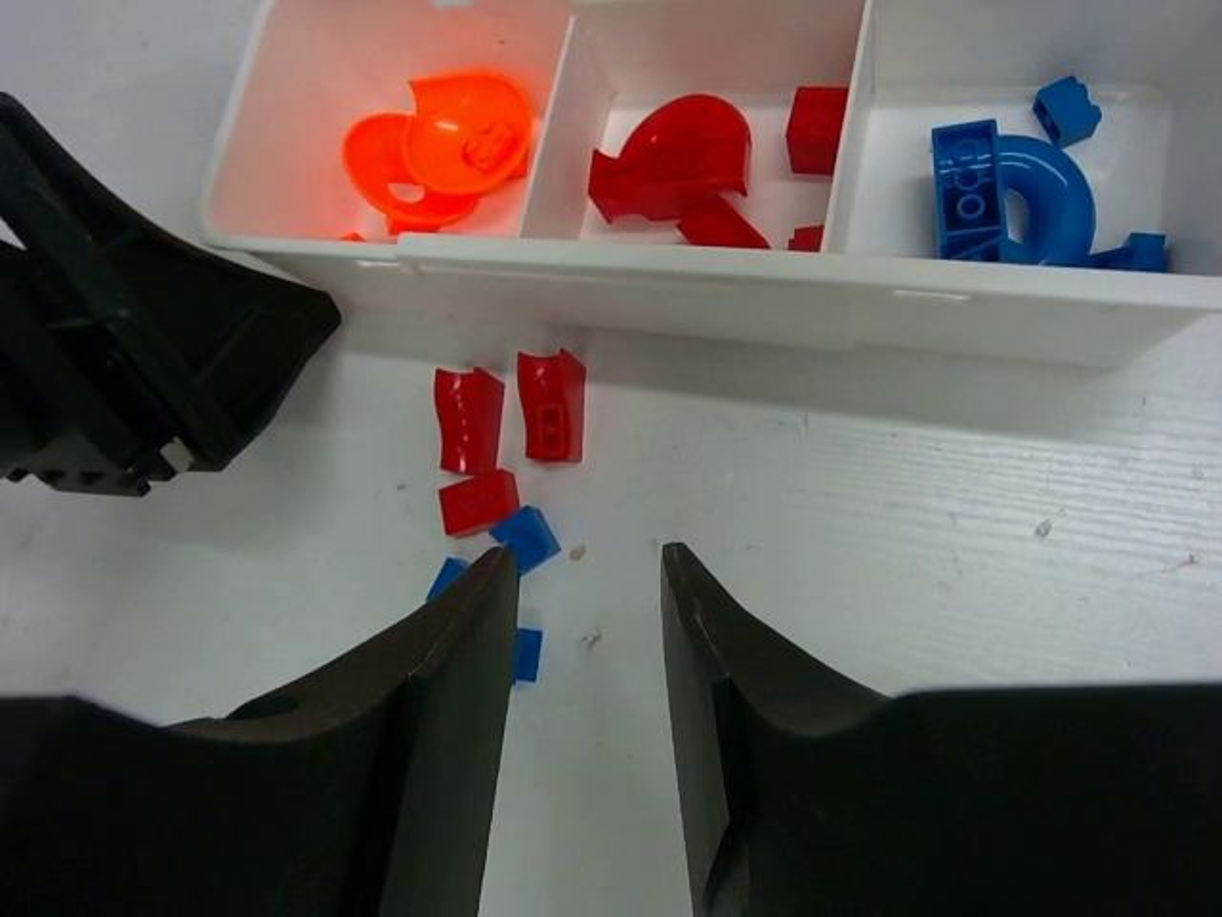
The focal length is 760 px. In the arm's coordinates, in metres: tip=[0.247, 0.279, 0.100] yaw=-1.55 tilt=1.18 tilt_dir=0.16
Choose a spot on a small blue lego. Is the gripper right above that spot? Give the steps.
Small blue lego: at (1142, 253)
Where the gripper would land: (687, 599)
Error right in the picture ≈ 0.124 m
Error up in the picture ≈ 0.076 m
Picture right, in the arm's axes = (cos(yaw), sin(yaw)) = (cos(-1.55), sin(-1.55)) = (0.021, -1.000)
Picture up, in the arm's axes = (-sin(yaw), cos(yaw)) = (1.000, 0.021)
Move = error right × picture right + error up × picture up = 0.124 × (0.021, -1.000) + 0.076 × (1.000, 0.021) = (0.079, -0.122) m
Target = tip + move = (0.247, 0.279) + (0.079, -0.122) = (0.326, 0.157) m
Length of the move = √(0.079² + (-0.122)²) = 0.145 m
Lined up (within 0.02 m)? 0.145 ≥ 0.02, so no
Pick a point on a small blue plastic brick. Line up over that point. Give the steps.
Small blue plastic brick: at (1066, 113)
Where the gripper would land: (687, 599)
Error right in the picture ≈ 0.115 m
Error up in the picture ≈ 0.122 m
Picture right, in the arm's axes = (cos(yaw), sin(yaw)) = (cos(-1.55), sin(-1.55)) = (0.021, -1.000)
Picture up, in the arm's axes = (-sin(yaw), cos(yaw)) = (1.000, 0.021)
Move = error right × picture right + error up × picture up = 0.115 × (0.021, -1.000) + 0.122 × (1.000, 0.021) = (0.124, -0.112) m
Target = tip + move = (0.247, 0.279) + (0.124, -0.112) = (0.371, 0.167) m
Length of the move = √(0.124² + (-0.112)²) = 0.167 m
Lined up to begin with (within 0.02 m)? 0.167 ≥ 0.02, so no
